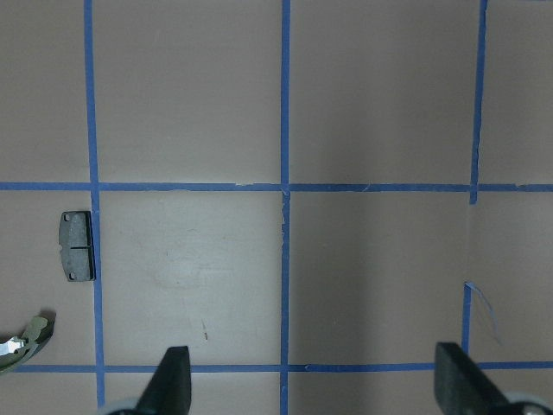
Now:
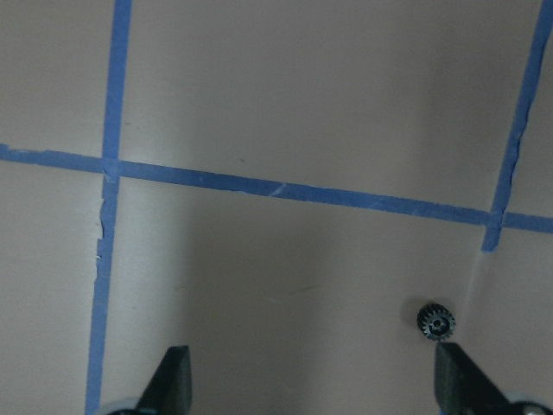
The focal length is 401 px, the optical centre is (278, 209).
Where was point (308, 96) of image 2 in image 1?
[375, 141]
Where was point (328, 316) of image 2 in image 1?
[399, 248]
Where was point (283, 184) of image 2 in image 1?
[369, 184]
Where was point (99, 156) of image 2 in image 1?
[279, 182]
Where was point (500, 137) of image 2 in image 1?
[469, 148]
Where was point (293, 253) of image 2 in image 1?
[377, 218]
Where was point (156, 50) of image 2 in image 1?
[303, 130]
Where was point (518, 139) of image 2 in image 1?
[478, 148]
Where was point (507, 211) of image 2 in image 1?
[478, 183]
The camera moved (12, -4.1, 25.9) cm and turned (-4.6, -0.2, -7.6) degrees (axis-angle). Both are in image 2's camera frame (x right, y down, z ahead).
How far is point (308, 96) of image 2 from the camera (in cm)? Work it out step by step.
In image 1: (375, 141)
Lens distortion: small
Without the rotation = (375, 141) rotated by (4.6, 0.2, 7.6) degrees = (388, 121)
Parallax in x = 388 − 308 = 80 px
Pixels from centre = 388 − 278 = 110 px
Depth = (focal length × move right − pixels from centre × move ahead) / parallax = (401 × 12 − 110 × 25.9) / 80 = (4812 − 2849) / 80 = 1963 / 80 = 24.5 cm
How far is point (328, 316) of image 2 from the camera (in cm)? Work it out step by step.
In image 1: (399, 248)
Lens distortion: small
Without the rotation = (399, 248) rotated by (4.6, 0.2, 7.6) degrees = (396, 231)
Parallax in y = 231 − 316 = -85 px
Pixels from centre = 231 − 209 = 22 px
Depth = (focal length × move down − pixels from centre × move ahead) / parallax = (401 × (-4.1) − 22 × 25.9) / (-85) = (-1644.1 − 569.8) / (-85) = -2213.9 / (-85) = 26.0 cm
